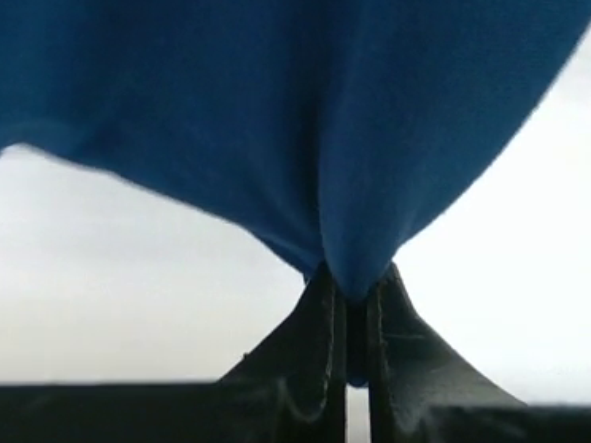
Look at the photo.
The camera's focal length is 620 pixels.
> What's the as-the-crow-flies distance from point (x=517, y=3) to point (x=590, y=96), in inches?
3.1
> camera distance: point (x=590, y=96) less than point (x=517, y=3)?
No
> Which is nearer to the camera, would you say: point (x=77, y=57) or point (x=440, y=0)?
point (x=440, y=0)
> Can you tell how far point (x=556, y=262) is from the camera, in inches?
9.1
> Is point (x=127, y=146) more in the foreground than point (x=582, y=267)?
Yes
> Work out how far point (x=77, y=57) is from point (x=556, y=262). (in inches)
7.1
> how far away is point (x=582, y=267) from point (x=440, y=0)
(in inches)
5.7
